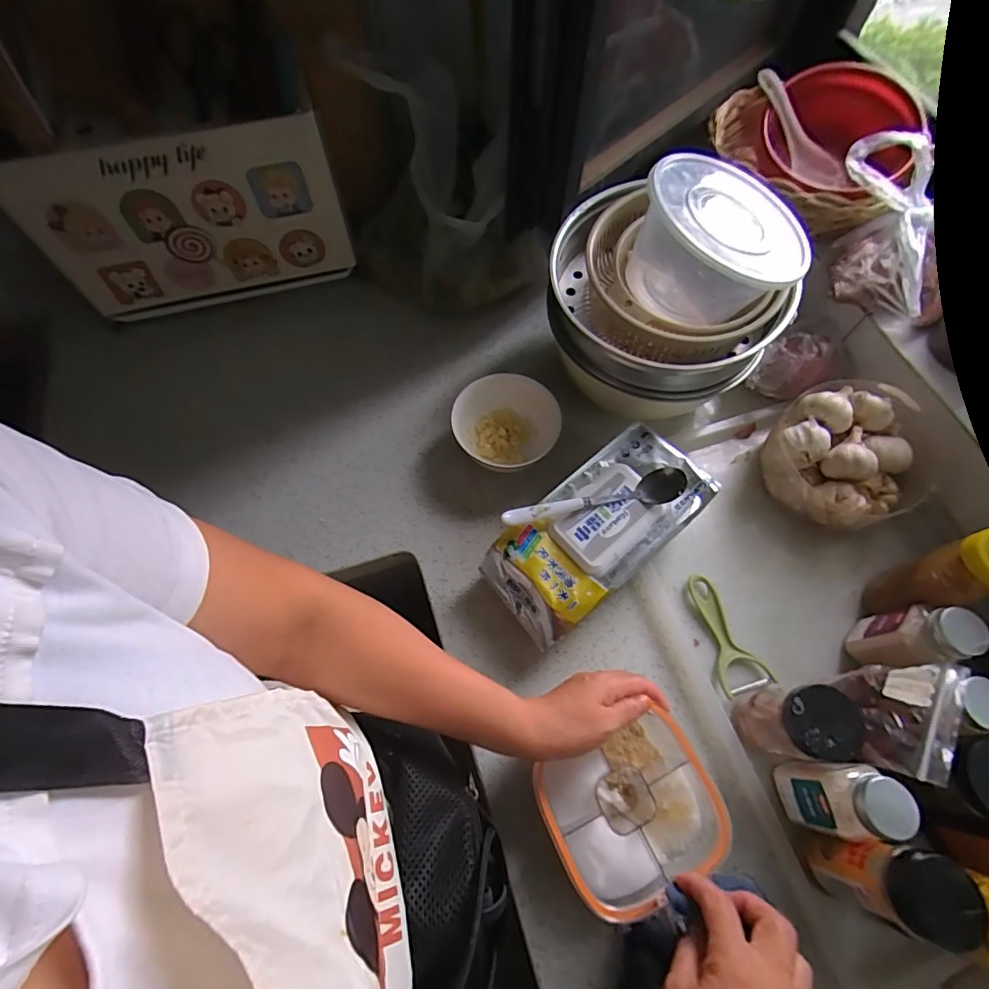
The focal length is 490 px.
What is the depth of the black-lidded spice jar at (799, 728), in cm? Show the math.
Opposite edges: (732, 723), (865, 723)
Real size across the line of sight ≈ 12.2 cm
Size in pixels = 865 - 732 = 133 px
Distance from the camera = focal length × real size / size in pixels = 490 × 12.2 / 133 = 44.9 cm
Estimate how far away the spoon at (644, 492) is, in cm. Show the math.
Opposite edges: (504, 526), (685, 475)
Real size across the line of sight ≈ 18.3 cm
Size in pixels = √((685 - 504)² + (526 - 475)²) = 188 px
Distance from the camera = focal length × real size / size in pixels = 490 × 18.3 / 188 = 47.7 cm
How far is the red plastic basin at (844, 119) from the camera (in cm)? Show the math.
Opposite edges: (761, 125), (925, 125)
Real size across the line of sight ≈ 19.8 cm
Size in pixels = 925 - 761 = 164 px
Distance from the camera = focal length × real size / size in pixels = 490 × 19.8 / 164 = 59.2 cm
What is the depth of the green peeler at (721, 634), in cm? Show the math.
Opposite edges: (688, 577), (762, 687)
Real size across the line of sight ≈ 14.2 cm
Size in pixels = √((762 - 688)² + (687 - 577)²) = 133 px
Distance from the camera = focal length × real size / size in pixels = 490 × 14.2 / 133 = 52.3 cm
